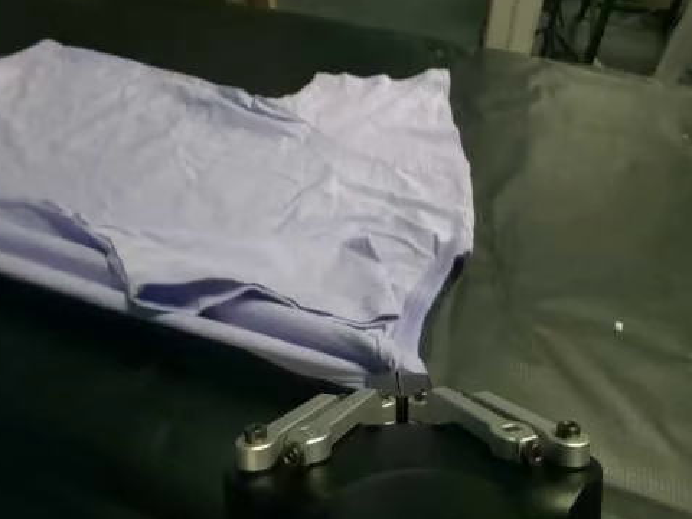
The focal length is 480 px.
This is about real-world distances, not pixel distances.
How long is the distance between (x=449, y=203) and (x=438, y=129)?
11.0 cm

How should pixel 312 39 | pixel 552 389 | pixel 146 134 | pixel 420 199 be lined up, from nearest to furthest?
pixel 552 389 < pixel 420 199 < pixel 146 134 < pixel 312 39

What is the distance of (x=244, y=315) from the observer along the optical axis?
0.278 meters

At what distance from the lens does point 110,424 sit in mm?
263

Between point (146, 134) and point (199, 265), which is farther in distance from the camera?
point (146, 134)

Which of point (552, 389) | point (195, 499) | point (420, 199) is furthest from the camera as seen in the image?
point (420, 199)

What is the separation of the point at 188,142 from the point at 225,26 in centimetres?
30.1

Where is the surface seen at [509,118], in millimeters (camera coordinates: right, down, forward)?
(168, -144, 479)

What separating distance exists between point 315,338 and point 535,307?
152 mm

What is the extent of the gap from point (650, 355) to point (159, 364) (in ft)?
0.991

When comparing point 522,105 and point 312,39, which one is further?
point 312,39

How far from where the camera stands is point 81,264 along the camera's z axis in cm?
30.5

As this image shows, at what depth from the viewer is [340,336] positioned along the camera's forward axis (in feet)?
0.858

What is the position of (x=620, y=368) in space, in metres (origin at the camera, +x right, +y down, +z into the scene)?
(0.168, 0.066, 0.278)

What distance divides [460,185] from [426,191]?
0.037m

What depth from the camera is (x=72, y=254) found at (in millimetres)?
309

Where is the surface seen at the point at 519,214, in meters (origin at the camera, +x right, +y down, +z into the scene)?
(0.141, -0.037, 0.377)

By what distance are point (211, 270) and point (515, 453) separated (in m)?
0.206

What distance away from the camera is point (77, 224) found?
321 mm

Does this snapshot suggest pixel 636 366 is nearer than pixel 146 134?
Yes

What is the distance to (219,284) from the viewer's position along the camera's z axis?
11.06 inches

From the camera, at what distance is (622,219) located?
371 millimetres

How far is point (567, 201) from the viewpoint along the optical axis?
387mm
